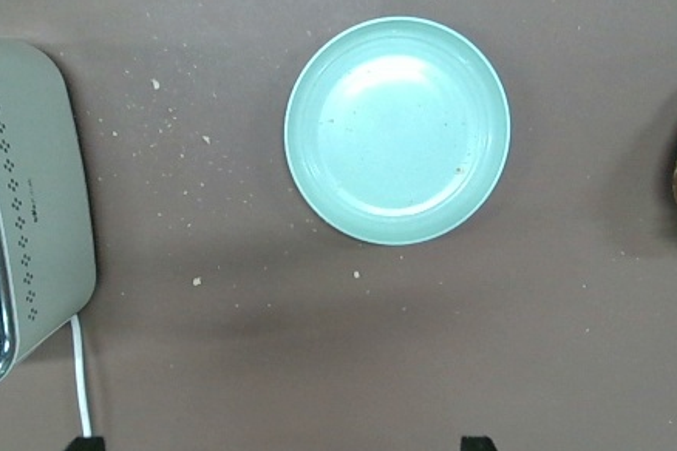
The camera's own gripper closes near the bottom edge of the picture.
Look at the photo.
From the wrist camera, does the toaster at 10,201 show up left or right of the gripper?
=> Left.
The toaster at 10,201 is how far from the camera (metres)?
=> 0.395 metres.
